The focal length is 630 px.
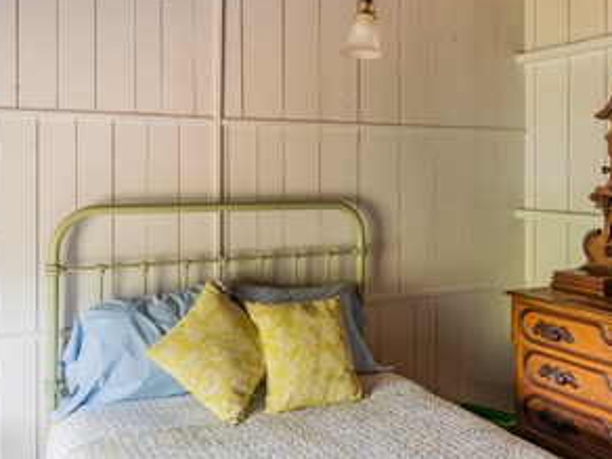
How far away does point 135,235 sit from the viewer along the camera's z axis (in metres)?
2.63

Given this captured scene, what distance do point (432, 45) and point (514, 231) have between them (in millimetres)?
1198

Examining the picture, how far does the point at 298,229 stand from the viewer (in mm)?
3030

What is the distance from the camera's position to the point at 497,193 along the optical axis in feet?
12.2

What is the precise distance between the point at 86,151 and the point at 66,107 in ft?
0.65

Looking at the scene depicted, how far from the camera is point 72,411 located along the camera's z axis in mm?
2284

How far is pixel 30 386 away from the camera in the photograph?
8.04ft

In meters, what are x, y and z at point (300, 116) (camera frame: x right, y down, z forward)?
(-0.03, -0.55, 3.00)

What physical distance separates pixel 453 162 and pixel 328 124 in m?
0.84

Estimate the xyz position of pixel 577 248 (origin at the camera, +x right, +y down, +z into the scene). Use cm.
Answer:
(143, 8, 357)

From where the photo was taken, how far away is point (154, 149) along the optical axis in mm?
2647

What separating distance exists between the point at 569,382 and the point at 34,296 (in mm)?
2265

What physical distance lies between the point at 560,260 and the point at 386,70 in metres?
1.44

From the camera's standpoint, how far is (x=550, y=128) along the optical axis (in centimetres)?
367

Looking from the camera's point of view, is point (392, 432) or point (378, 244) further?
point (378, 244)

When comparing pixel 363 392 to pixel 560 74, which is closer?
pixel 363 392

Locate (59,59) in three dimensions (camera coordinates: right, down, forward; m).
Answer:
(-1.00, -0.69, 2.40)

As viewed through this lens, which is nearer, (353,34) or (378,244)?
(353,34)

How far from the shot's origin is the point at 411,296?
3.42 metres

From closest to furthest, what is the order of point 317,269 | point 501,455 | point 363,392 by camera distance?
point 501,455, point 363,392, point 317,269

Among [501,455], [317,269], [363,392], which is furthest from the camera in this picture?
[317,269]

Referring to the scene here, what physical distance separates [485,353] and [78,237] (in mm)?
2371

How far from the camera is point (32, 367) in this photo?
2.45 metres
